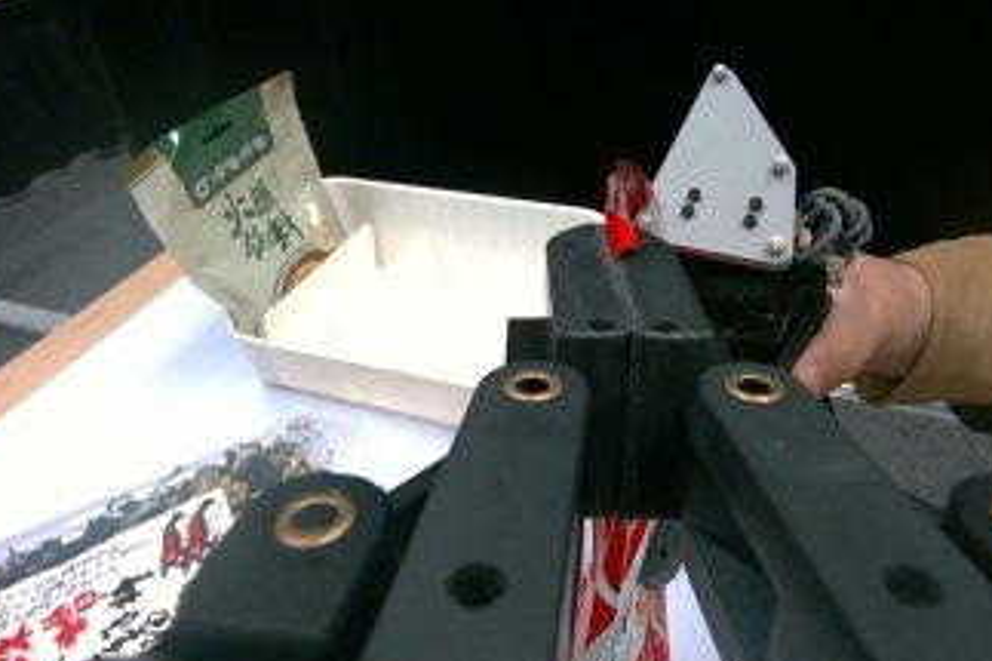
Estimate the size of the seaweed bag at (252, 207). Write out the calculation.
Actual size ≈ 12.0 cm
Endpoints: (200, 115), (294, 280)
Size in pixels = sqrt((294 - 200)^2 + (280 - 115)^2) = 190 px
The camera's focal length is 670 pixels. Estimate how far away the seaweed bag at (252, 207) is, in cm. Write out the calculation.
Depth = focal length * actual size / size in pixels = 670 * 12.0 / 190 = 42.3 cm
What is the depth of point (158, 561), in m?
0.326
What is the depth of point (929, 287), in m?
0.308
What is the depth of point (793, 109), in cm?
81.6
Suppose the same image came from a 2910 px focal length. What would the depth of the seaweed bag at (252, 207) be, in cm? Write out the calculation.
Depth = focal length * actual size / size in pixels = 2910 * 12.0 / 190 = 183.8 cm
